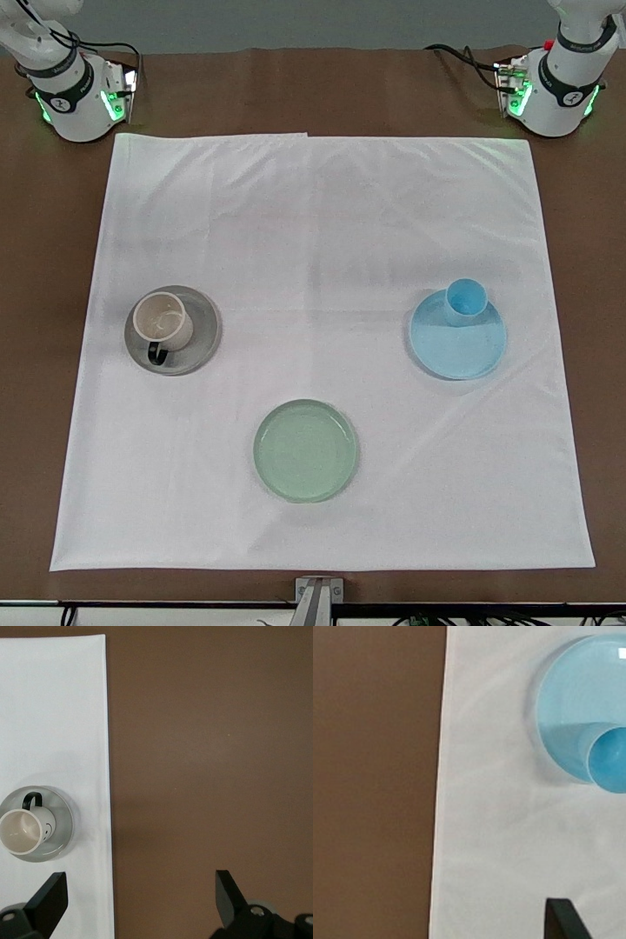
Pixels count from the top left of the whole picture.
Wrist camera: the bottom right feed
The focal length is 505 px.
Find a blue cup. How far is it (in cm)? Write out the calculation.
Location: (621, 761)
Endpoints: (622, 727), (622, 793)
Apparent size = 793 − 727 = 66 px
Actual size ≈ 7.7 cm
Depth = focal length × actual size ÷ apparent size = 505 × 7.7 ÷ 66 = 58.9 cm
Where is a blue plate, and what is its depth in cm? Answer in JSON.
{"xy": [618, 685], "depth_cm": 61.3}
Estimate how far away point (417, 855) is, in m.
0.66
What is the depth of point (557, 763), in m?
0.63
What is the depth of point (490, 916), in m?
0.67
